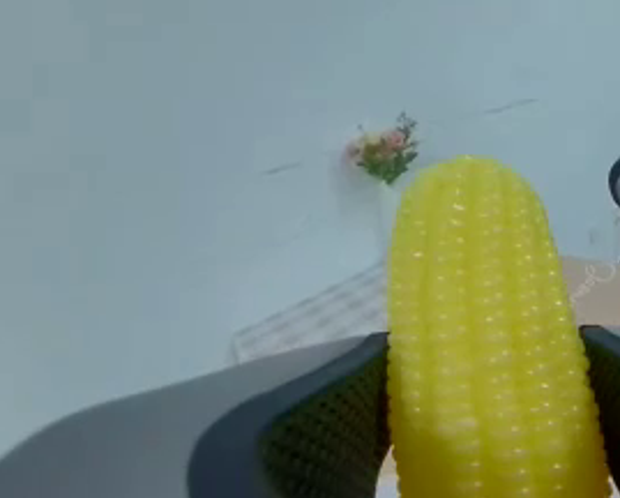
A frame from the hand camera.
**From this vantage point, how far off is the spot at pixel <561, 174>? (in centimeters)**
109.1 cm

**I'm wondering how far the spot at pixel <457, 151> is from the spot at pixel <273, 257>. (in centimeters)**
59.0 cm

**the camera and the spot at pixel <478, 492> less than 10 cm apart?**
yes

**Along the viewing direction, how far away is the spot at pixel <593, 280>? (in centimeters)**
45.2 cm

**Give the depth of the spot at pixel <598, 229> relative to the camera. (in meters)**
1.226 m

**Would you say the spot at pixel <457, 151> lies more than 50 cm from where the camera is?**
yes

